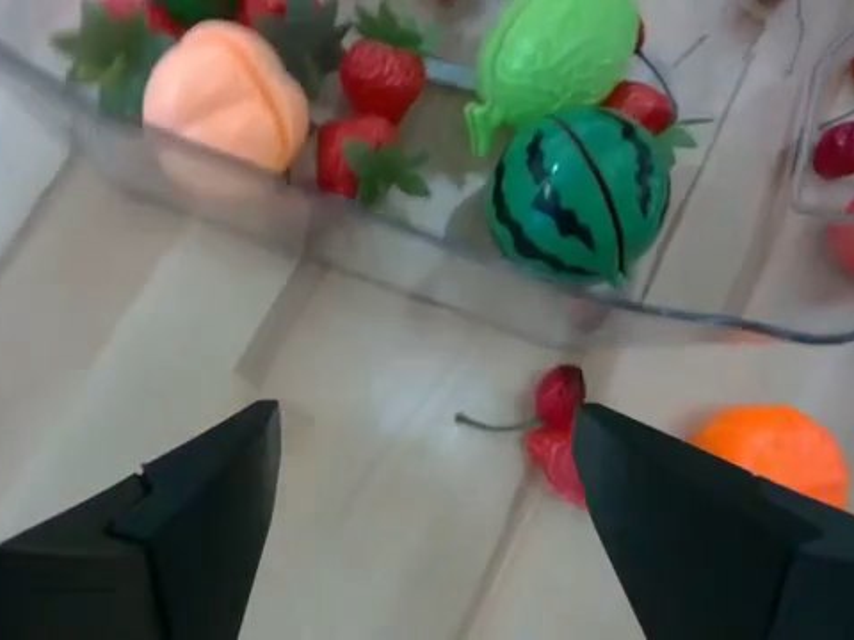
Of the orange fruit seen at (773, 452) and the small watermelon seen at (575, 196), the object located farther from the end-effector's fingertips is the orange fruit.
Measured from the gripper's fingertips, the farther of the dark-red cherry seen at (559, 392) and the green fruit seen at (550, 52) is the green fruit.
